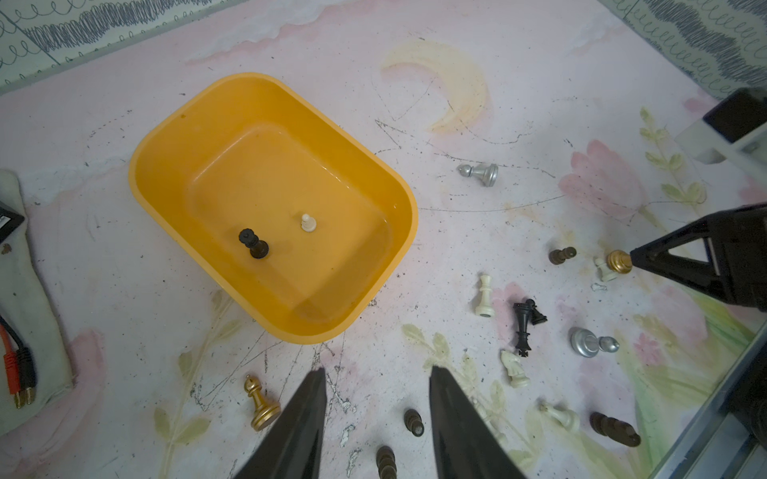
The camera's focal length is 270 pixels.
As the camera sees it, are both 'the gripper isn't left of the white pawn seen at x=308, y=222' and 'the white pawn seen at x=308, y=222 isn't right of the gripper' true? yes
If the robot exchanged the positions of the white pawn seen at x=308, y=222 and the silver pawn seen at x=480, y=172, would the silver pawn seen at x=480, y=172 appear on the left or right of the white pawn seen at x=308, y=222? left
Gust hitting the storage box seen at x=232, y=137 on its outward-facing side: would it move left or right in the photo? right
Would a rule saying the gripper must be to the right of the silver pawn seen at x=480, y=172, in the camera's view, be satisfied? no
